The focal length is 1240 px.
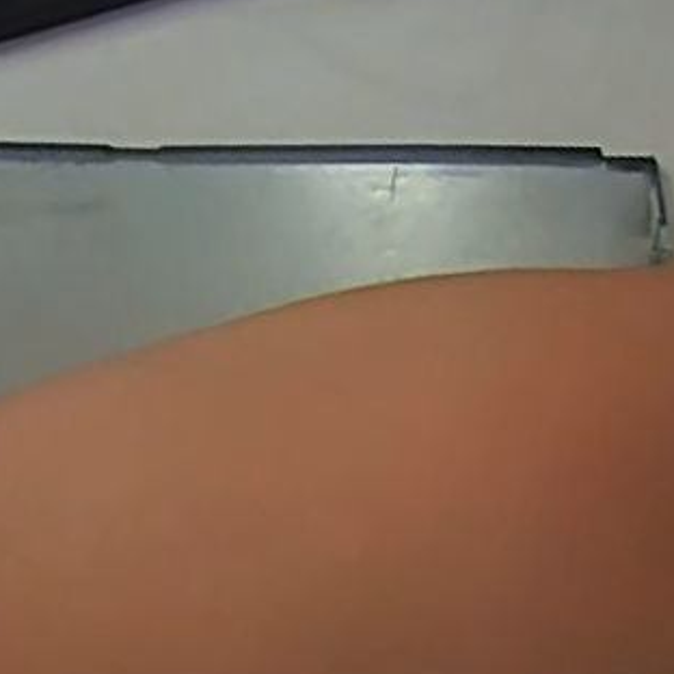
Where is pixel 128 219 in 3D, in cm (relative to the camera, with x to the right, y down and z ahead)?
(-6.7, -3.8, 39.9)

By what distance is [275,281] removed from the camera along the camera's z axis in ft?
1.269

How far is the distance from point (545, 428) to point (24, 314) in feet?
0.773

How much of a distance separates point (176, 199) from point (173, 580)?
0.783 feet

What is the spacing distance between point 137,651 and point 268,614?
0.066 feet

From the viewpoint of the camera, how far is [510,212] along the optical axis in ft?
1.298

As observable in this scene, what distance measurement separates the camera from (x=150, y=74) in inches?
17.31

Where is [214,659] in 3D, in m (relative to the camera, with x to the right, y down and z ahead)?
(-0.018, 0.047, 0.183)

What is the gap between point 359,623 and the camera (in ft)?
0.599

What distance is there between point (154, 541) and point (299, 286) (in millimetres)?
214

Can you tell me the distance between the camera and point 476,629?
0.184 m

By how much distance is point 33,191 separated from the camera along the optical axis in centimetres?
41.0

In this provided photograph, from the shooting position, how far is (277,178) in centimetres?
41.0

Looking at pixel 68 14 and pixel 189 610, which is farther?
pixel 68 14

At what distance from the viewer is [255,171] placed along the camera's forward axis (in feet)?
1.351

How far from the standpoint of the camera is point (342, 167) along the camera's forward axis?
0.407m

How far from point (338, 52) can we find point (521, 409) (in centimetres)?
29.5

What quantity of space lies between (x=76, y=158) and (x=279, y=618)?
271 millimetres

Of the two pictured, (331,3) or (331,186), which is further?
(331,3)

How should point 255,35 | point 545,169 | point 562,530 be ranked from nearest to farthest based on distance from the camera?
point 562,530
point 545,169
point 255,35

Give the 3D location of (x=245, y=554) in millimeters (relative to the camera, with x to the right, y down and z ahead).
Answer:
(-13, 31, 180)

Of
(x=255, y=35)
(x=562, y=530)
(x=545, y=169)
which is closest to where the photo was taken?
(x=562, y=530)

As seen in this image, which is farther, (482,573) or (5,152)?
(5,152)
